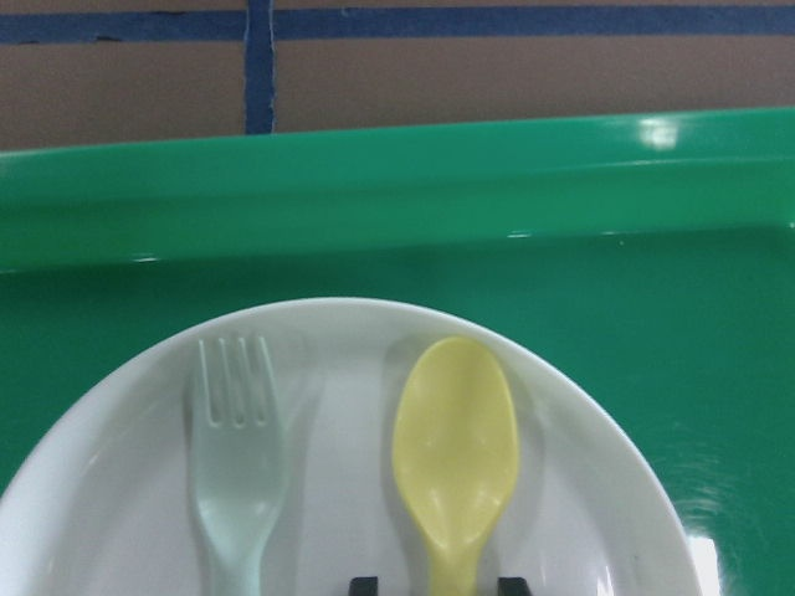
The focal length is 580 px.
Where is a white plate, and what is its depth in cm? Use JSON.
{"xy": [336, 498], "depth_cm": 16.2}
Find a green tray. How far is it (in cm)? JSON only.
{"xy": [372, 199], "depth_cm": 15.3}
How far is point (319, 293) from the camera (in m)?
0.17
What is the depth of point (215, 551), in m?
0.15
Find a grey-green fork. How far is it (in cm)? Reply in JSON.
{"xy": [237, 486], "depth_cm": 15.7}
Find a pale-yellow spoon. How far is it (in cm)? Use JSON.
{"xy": [456, 452], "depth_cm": 15.6}
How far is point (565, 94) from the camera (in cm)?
18.2
